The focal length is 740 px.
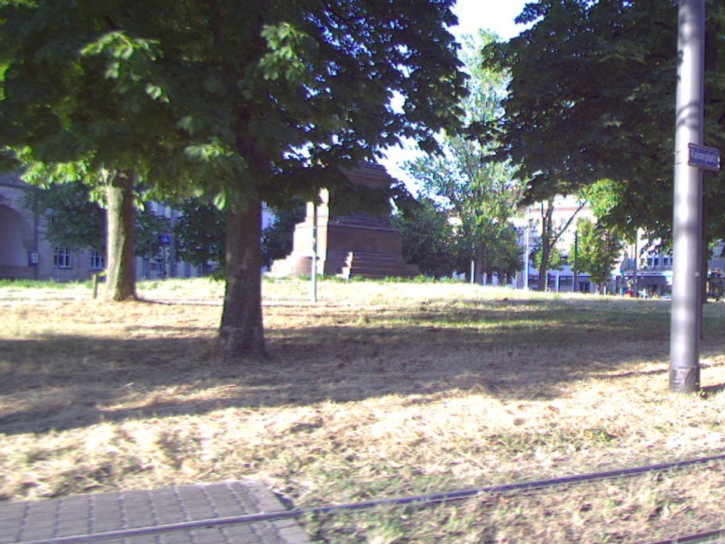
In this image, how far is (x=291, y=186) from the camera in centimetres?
982

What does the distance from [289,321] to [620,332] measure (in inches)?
253

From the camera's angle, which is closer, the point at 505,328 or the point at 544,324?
the point at 505,328

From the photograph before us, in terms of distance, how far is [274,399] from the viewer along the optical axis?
303 inches

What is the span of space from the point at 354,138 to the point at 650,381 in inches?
193

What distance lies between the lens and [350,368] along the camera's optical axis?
950cm

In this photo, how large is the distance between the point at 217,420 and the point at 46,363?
332cm

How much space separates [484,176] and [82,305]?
50.7 metres

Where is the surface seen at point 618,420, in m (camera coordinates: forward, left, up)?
(7.21, -2.59, -1.45)

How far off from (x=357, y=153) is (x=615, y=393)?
14.3 ft

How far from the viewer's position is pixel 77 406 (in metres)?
7.07

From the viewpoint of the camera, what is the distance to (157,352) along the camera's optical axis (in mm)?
10047

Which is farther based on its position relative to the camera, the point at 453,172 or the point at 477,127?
the point at 453,172

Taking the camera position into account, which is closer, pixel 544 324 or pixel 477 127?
pixel 477 127

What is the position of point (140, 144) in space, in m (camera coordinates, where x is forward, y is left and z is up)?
(12.17, 3.26, 1.84)

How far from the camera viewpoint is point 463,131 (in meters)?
11.7

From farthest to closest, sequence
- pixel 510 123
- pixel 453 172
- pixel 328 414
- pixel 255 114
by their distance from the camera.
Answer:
pixel 453 172 > pixel 510 123 > pixel 255 114 > pixel 328 414

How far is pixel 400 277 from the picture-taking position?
34.4 meters

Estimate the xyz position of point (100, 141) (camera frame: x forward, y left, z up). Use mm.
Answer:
(8677, 2725, 1334)

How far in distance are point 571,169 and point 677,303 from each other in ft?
9.03

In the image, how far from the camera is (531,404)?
300 inches

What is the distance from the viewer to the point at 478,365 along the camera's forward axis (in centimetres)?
997

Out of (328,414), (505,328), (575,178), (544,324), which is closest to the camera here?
(328,414)
